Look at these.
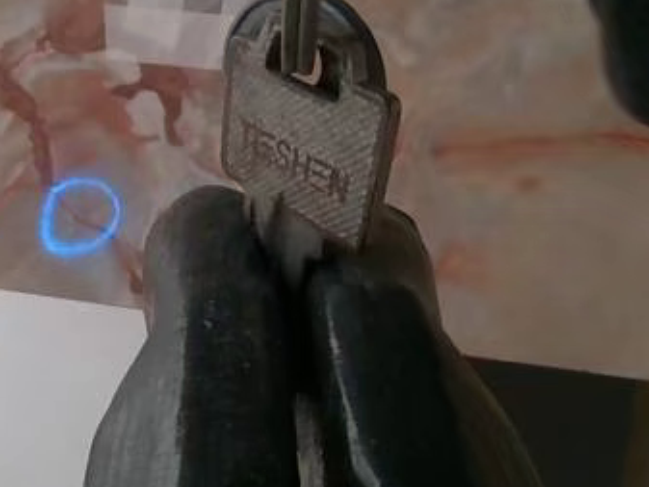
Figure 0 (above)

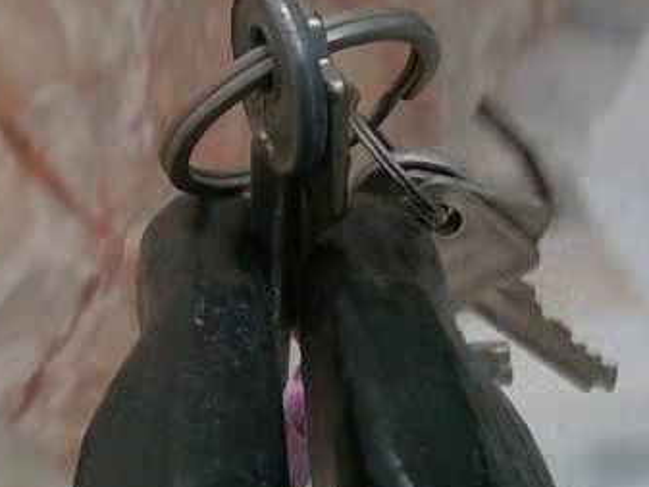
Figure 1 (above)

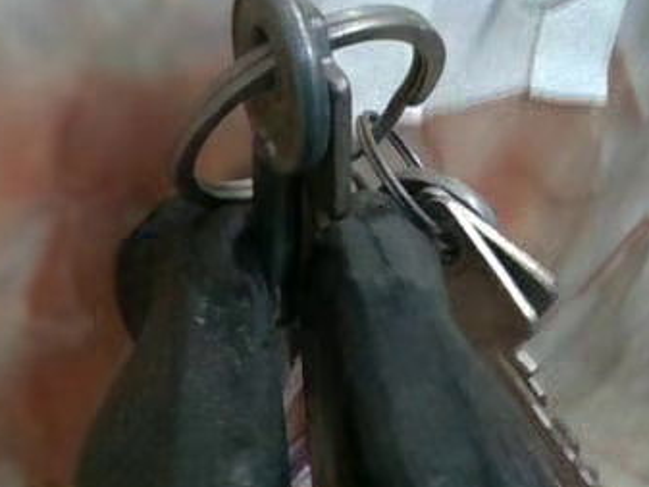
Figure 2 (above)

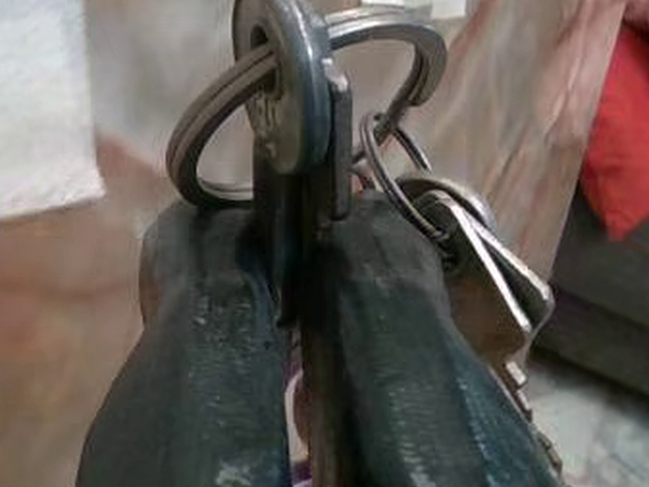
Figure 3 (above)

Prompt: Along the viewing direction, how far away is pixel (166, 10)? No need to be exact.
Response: About 0.17 m from the camera.

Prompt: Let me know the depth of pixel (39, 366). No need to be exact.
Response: The depth is 0.17 m.

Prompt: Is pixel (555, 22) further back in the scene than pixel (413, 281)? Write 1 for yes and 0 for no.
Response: 1

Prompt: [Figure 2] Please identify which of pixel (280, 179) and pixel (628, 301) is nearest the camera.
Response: I'd say pixel (280, 179).

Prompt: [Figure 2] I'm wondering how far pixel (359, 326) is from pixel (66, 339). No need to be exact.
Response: approx 0.05 m

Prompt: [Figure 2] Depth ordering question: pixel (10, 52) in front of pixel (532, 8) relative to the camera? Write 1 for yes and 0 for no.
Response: 1

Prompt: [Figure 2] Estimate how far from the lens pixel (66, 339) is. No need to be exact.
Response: Depth: 0.10 m.

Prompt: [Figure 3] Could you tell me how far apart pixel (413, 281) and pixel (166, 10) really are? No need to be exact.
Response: It's about 0.11 m.

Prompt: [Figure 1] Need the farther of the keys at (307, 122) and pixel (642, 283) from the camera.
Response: The farther one is pixel (642, 283).

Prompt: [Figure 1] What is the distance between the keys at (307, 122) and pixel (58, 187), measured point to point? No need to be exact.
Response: It's about 0.51 m.

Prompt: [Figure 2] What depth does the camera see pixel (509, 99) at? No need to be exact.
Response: The camera is 0.16 m from pixel (509, 99).

